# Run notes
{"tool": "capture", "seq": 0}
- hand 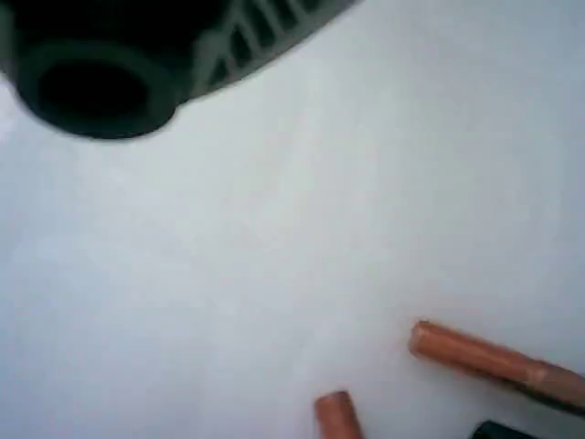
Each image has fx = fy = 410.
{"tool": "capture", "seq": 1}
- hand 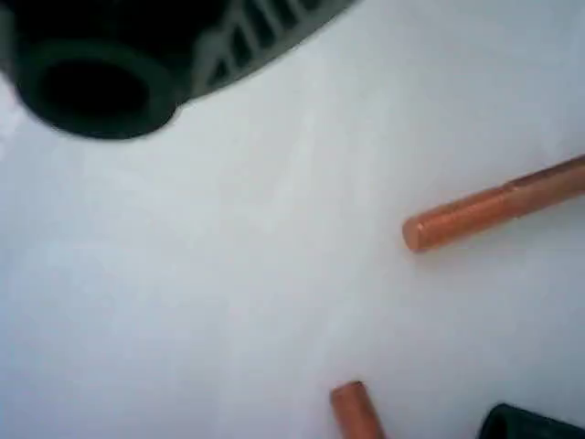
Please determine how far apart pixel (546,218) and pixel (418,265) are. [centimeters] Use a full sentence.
In the real scene, pixel (546,218) and pixel (418,265) are separated by 7.1 centimeters, point to point.
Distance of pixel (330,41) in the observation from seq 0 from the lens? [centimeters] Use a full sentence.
From the lens, pixel (330,41) in the observation from seq 0 is about 20.6 centimeters away.
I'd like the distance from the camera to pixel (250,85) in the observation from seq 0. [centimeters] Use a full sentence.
The depth of pixel (250,85) in the observation from seq 0 is 21.1 centimeters.
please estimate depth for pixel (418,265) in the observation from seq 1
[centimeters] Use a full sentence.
The depth at pixel (418,265) in the observation from seq 1 is 22.9 centimeters.
